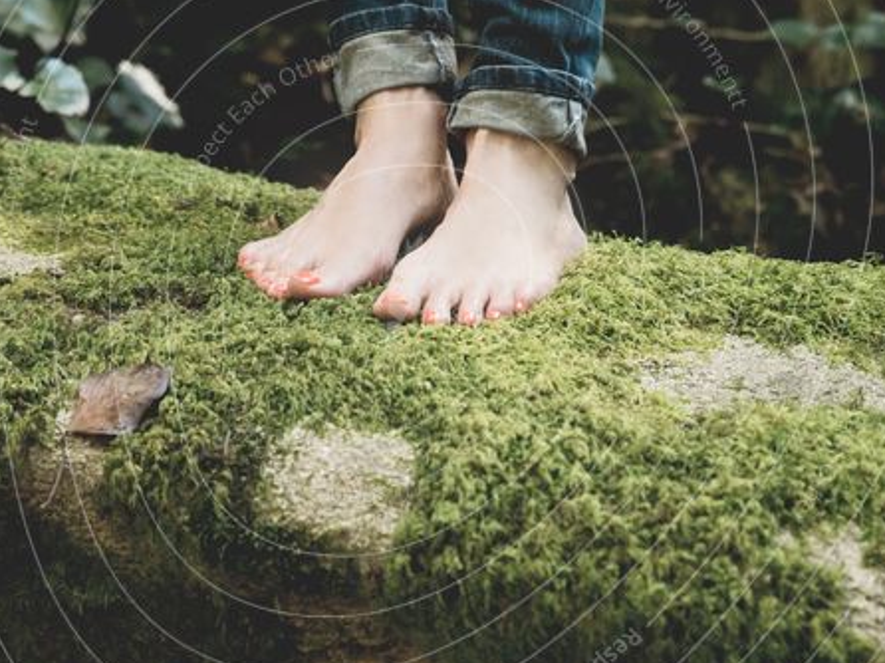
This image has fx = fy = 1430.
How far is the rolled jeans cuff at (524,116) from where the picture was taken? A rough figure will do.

111 cm.

